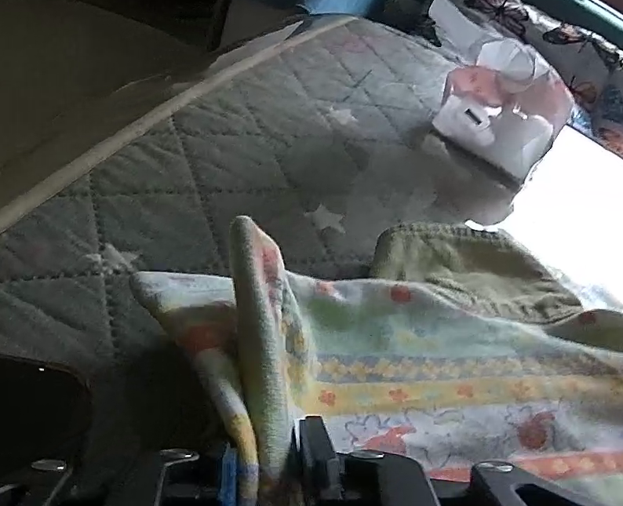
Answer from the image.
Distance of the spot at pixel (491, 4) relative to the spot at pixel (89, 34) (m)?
1.372 metres
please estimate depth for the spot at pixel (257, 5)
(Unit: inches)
46.1 inches
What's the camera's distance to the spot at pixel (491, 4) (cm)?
156.4 centimetres
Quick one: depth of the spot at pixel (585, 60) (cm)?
152.7 centimetres
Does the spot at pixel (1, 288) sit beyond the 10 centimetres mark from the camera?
yes
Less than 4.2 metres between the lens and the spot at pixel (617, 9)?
yes
